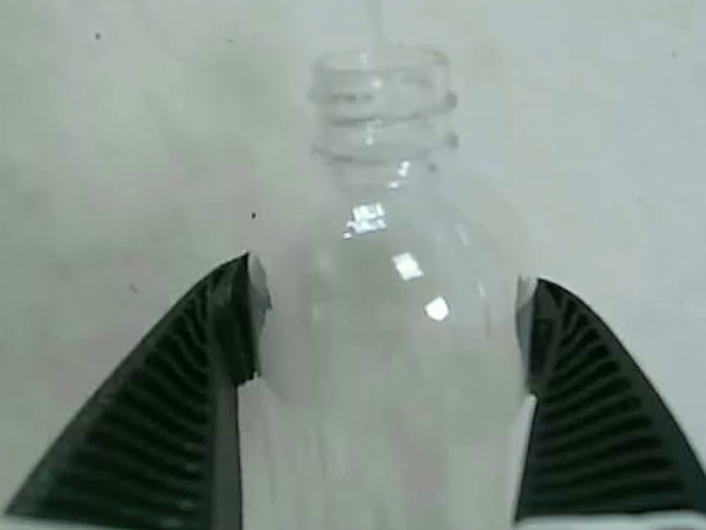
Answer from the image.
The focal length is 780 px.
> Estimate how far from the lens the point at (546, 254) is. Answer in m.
Looks like 0.161 metres.
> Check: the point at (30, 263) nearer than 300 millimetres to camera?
yes
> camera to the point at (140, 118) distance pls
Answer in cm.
Roughly 16.2 centimetres.
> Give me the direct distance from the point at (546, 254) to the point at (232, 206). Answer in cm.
approx 6.7 centimetres
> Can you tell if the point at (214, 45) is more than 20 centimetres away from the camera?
no
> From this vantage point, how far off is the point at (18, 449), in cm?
Somewhere near 17.7 centimetres.
